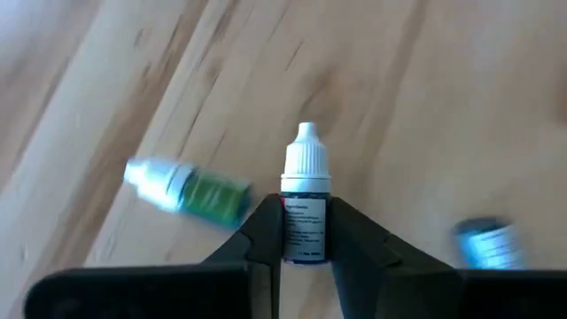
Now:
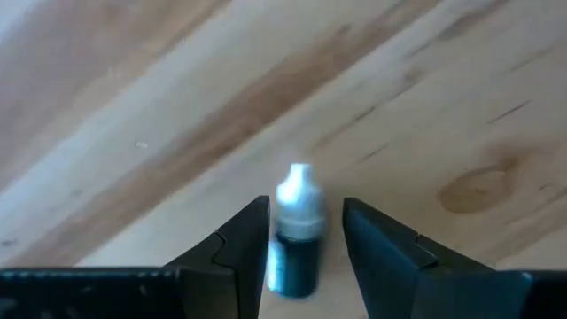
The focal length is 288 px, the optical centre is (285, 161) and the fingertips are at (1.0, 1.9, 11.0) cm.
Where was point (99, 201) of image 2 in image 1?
out of view
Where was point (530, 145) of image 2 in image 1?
[328, 67]
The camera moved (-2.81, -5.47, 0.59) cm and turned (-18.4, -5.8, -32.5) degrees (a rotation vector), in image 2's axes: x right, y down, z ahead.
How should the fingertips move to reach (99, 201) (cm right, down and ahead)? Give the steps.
In image 1: out of view, so can't triangulate
Depth by eye ≈ 12.2 cm
Right of the camera = (x - centre x) × depth / focal length = (99 - 285) × 12.2 / 288 = -7.9 cm
Down from the camera = (y - centre y) × depth / focal length = (201 - 161) × 12.2 / 288 = 1.7 cm
Offset = (right, down, depth) - fingertips = (-7.9, 1.7, 12.2) - (1.0, 1.9, 11.0) = (-8.9, -0.2, 1.2) cm
Is that point where the fingertips would close? no
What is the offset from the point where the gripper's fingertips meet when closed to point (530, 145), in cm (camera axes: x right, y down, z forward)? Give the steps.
In image 1: (328, 67)
Lens distortion: small
Corrected for the turn = (328, 67) rotated by (18.4, 5.8, 32.5) degrees = (448, 7)
Shift in y = 7 - 145 = -138 px
Pixels from centre = 7 - 161 = -154 px
Depth = (focal length × move down - pixels from centre × move ahead) / shift = (288 × (-5.47) - (-154) × 0.59) / (-138) = (-1575.36 - (-90.86)) / (-138) = -1484.5 / (-138) = 10.8 cm
Right of the camera = (x - centre x) × depth / focal length = (530 - 285) × 10.8 / 288 = 9.2 cm
Down from the camera = (y - centre y) × depth / focal length = (145 - 161) × 10.8 / 288 = -0.6 cm
Offset = (right, down, depth) - fingertips = (9.2, -0.6, 10.8) - (1.0, 1.9, 11.0) = (8.2, -2.5, -0.2) cm
Is that point where the fingertips would close? no
